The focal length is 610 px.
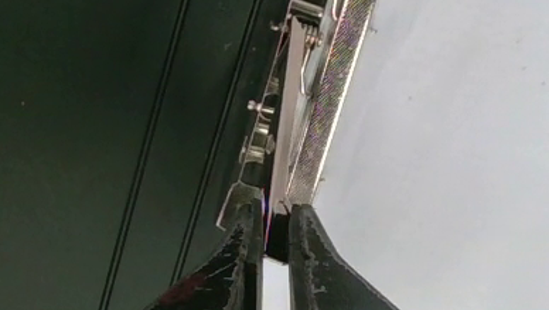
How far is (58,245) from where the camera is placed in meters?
0.191

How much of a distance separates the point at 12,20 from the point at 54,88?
0.070 feet

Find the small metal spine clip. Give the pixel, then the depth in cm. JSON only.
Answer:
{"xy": [317, 71], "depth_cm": 18.3}

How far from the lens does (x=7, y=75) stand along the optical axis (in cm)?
17.2

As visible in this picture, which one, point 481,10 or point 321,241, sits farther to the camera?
point 481,10

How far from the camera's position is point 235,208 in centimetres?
19.5

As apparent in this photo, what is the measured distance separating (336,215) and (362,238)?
0.013m

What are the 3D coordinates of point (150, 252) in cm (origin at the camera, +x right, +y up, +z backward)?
(-3.9, -3.1, -19.6)

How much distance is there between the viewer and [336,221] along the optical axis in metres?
0.203

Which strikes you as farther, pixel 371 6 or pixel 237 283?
pixel 371 6

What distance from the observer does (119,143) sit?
183 mm

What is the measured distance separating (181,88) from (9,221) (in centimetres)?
6.6

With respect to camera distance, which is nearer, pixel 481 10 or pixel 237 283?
pixel 237 283

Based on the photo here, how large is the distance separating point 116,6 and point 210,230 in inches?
2.92

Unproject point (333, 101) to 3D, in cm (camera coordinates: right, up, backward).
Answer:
(1.8, 1.7, -18.7)

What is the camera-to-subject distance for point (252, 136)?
0.187 m

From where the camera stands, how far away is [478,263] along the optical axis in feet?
0.713

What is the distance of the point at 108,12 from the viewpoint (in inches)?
6.71
